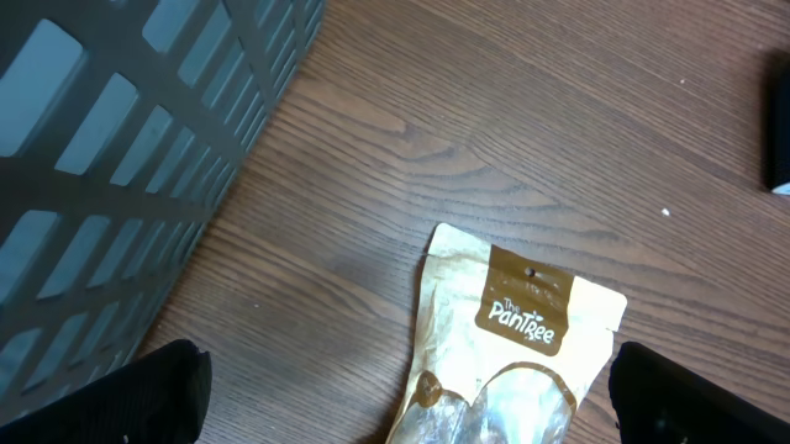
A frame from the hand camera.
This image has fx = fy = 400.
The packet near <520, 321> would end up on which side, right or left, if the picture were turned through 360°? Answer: right
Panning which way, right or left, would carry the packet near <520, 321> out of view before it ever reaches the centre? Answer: left
